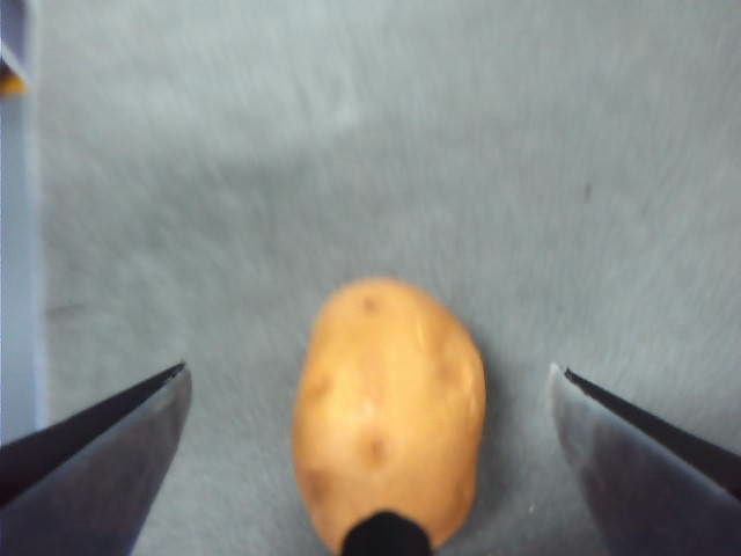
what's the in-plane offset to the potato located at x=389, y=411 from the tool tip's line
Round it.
right by 0.00 meters, down by 0.02 meters
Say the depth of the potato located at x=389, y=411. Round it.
0.15 meters
